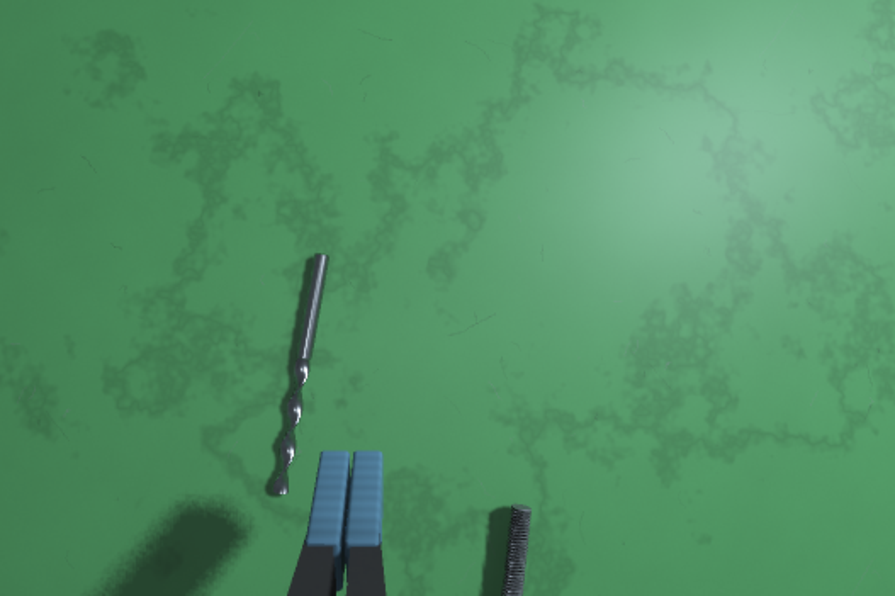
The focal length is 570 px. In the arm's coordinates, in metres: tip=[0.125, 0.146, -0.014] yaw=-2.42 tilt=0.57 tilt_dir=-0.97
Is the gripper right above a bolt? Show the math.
Bolt: pixel (517, 551)
Going straight down, the gripper lands at: (353, 438)
Error right in the picture ≈ 0.046 m
Error up in the picture ≈ -0.030 m
Picture right, in the arm's axes = (cos(yaw), sin(yaw)) = (cos(-2.42), sin(-2.42)) = (-0.751, -0.661)
Picture up, in the arm's axes = (-sin(yaw), cos(yaw)) = (0.661, -0.751)
Move = error right × picture right + error up × picture up = 0.046 × (-0.751, -0.661) + (-0.030) × (0.661, -0.751) = (-0.054, -0.008) m
Target = tip + move = (0.125, 0.146) + (-0.054, -0.008) = (0.071, 0.138) m
Distance to move = √((-0.054)² + (-0.008)²) = 0.055 m
Lined up (within 0.02 m)? 0.055 ≥ 0.02, so no
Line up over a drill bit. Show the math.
Drill bit: pixel (303, 365)
Going straight down, the gripper lands at: (353, 438)
Error right in the picture ≈ -0.015 m
Error up in the picture ≈ 0.021 m
Picture right, in the arm's axes = (cos(yaw), sin(yaw)) = (cos(-2.42), sin(-2.42)) = (-0.751, -0.661)
Picture up, in the arm's axes = (-sin(yaw), cos(yaw)) = (0.661, -0.751)
Move = error right × picture right + error up × picture up = -0.015 × (-0.751, -0.661) + 0.021 × (0.661, -0.751) = (0.025, -0.006) m
Target = tip + move = (0.125, 0.146) + (0.025, -0.006) = (0.150, 0.140) m
Distance to move = √(0.025² + (-0.006)²) = 0.026 m
Lined up before moving (within 0.02 m)? 0.026 ≥ 0.02, so no
